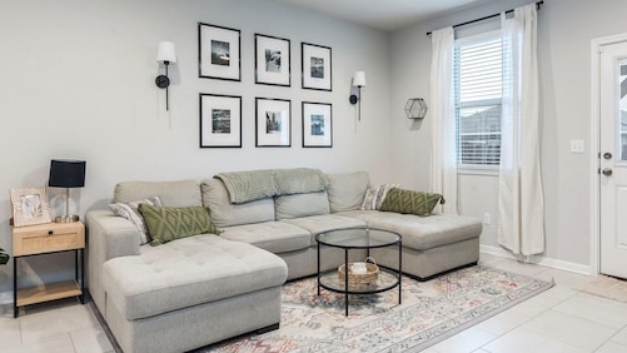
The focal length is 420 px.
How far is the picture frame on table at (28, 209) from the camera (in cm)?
299.6
